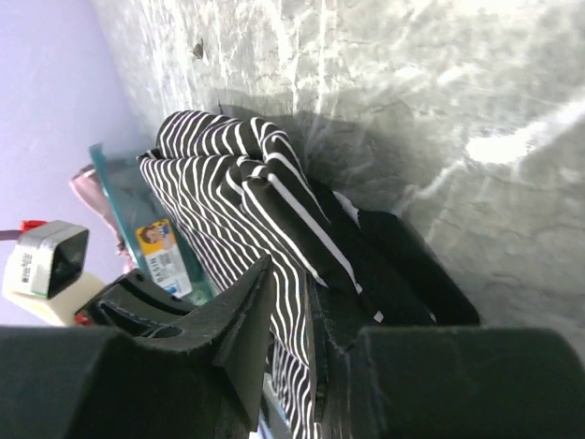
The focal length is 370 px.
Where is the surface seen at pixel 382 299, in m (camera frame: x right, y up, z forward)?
(0.026, -0.023, 0.106)

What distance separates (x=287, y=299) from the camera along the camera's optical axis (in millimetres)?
156

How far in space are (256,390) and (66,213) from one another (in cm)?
70.2

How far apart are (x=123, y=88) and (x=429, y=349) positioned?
732mm

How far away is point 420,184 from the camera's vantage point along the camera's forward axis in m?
0.093

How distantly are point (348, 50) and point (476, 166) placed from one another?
47 millimetres

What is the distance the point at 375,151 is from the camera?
10.4 cm

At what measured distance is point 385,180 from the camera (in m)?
0.105

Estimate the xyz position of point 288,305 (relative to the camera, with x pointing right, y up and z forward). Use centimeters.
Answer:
(-0.2, -3.7, 15.7)

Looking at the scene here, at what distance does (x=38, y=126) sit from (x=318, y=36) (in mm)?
689

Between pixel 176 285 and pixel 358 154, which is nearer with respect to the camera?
pixel 358 154

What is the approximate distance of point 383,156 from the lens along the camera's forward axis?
10.2cm

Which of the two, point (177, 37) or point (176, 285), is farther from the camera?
point (176, 285)

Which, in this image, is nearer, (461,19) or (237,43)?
(461,19)

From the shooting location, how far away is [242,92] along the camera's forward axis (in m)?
0.174

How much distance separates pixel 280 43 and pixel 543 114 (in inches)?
3.63

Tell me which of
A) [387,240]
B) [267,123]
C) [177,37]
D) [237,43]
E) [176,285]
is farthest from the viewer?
[176,285]

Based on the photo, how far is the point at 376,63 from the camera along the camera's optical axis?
0.298 ft

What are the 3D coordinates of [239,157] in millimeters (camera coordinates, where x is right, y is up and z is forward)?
(-21, 25, 149)

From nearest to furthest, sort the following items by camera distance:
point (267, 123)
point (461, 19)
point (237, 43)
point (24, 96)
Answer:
point (461, 19)
point (267, 123)
point (237, 43)
point (24, 96)

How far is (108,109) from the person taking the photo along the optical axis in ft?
2.186

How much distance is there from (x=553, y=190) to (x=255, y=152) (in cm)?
10.3

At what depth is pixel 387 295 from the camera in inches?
4.19
